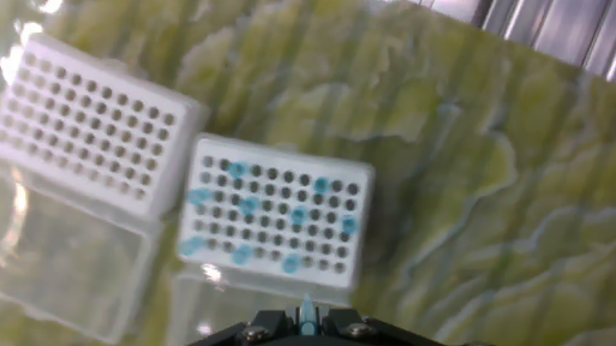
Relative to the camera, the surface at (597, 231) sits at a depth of 40 cm.
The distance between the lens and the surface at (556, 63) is 39 cm.
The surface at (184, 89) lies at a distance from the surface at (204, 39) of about 4 cm.
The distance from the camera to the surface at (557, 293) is 40 cm.
